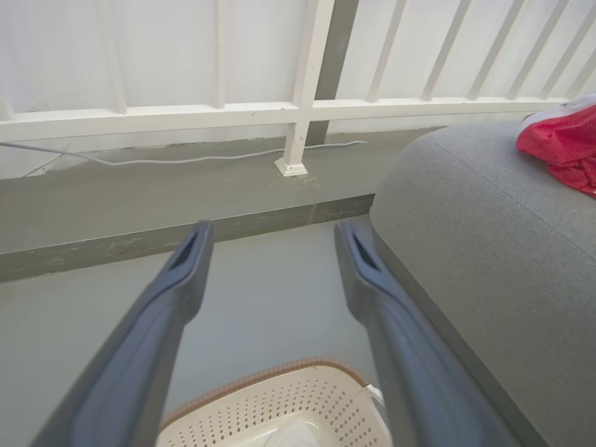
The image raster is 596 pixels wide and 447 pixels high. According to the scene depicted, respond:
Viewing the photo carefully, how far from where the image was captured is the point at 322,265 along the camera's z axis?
71.0 centimetres

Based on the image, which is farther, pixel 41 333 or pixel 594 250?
pixel 41 333

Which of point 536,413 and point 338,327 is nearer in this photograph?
point 536,413

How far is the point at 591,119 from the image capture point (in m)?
0.40

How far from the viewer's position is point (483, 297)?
46.6 centimetres

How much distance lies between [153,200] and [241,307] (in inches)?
12.40

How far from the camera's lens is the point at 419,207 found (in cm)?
54.9

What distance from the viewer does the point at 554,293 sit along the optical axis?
1.290 ft

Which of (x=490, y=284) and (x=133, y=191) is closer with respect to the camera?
(x=490, y=284)

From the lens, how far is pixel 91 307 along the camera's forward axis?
0.52 m

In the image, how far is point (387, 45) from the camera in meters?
0.72

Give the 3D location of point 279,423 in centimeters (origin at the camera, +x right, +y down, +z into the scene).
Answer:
(-2.7, 29.0, 44.0)

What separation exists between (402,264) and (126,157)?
726 millimetres

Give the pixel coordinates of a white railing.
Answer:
(295, 111)

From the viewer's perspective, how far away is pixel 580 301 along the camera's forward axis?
14.75 inches

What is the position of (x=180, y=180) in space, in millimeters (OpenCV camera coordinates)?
(-293, -107, 724)

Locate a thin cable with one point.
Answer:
(176, 162)

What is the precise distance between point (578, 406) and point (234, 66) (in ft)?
3.07

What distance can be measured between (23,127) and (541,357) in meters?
0.88
